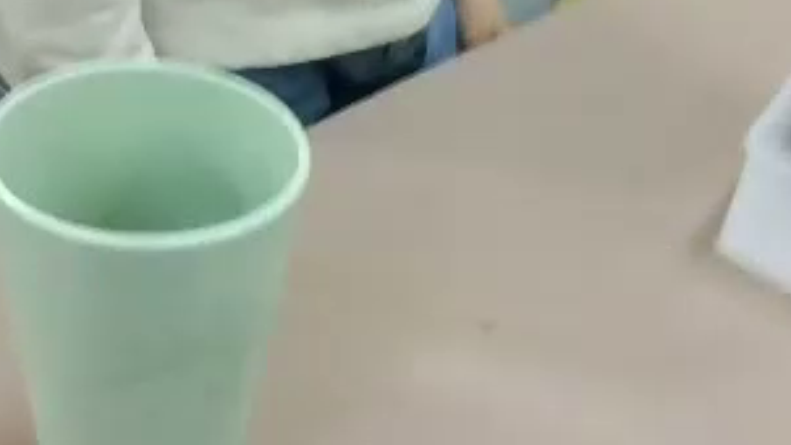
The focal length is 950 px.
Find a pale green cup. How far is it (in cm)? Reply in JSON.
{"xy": [145, 181], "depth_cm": 30.0}
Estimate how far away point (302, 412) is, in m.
0.390
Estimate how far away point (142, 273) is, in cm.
22.1
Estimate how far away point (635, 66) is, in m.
0.686
